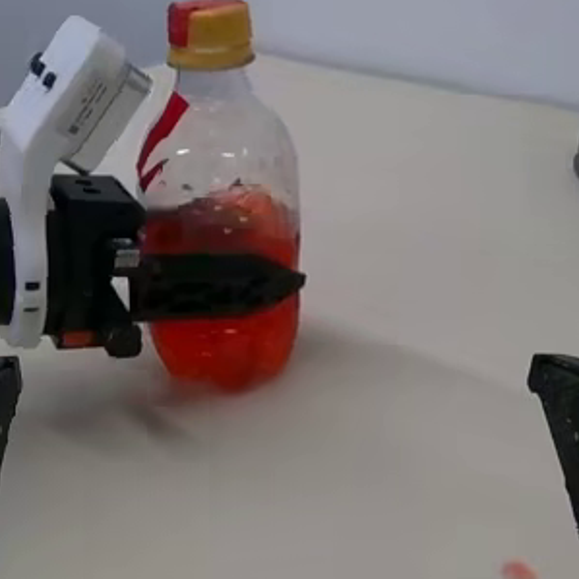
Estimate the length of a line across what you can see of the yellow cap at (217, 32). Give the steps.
Physical span ~ 2.9 cm
Edge pixels: (169, 32), (250, 32)
Span in pixels = 250 - 169 = 81 px
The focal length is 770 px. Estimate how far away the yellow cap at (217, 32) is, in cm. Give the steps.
Depth = focal length * physical span / span in pixels = 770 * 2.9 / 81 = 27.6 cm
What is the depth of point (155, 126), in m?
0.295
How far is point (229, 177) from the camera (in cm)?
28.8
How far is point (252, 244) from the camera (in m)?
0.299
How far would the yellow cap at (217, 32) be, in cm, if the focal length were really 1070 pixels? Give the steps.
Depth = focal length * physical span / span in pixels = 1070 * 2.9 / 81 = 38.3 cm
